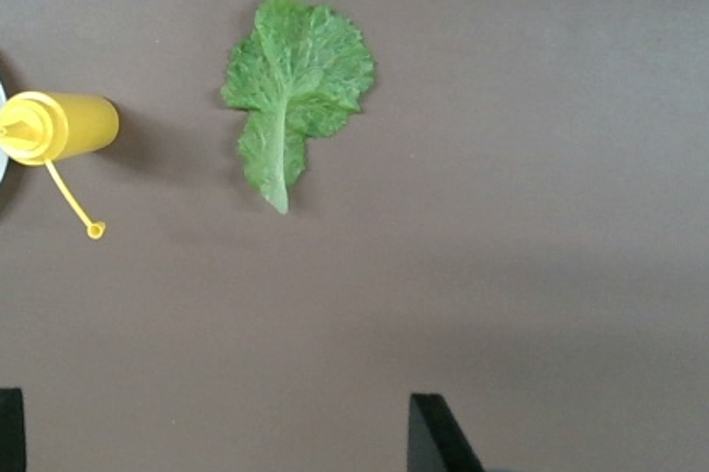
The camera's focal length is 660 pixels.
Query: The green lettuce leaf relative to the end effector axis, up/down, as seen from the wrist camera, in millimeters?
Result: 94 mm up
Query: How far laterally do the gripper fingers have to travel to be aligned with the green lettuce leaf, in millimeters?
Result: 43 mm to the right
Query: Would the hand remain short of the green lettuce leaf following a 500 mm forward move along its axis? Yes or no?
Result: No
